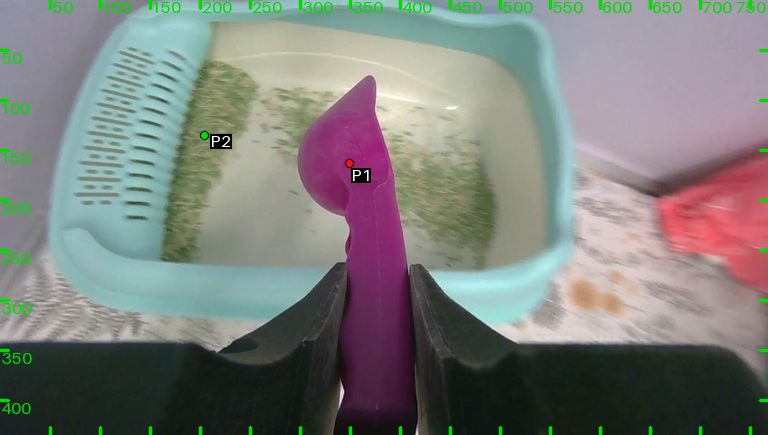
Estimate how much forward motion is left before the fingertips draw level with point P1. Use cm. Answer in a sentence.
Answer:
Along the gripper's pointing direction, point P1 lies ahead of the fingertips by 4.9 cm.
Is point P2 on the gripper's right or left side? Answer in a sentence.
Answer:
The lateral correction needed for point P2 is to the left.
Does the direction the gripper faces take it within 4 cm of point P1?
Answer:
Yes
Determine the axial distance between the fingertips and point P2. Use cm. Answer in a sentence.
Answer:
The remaining forward travel before the fingers are even with point P2 is 26.8 cm.
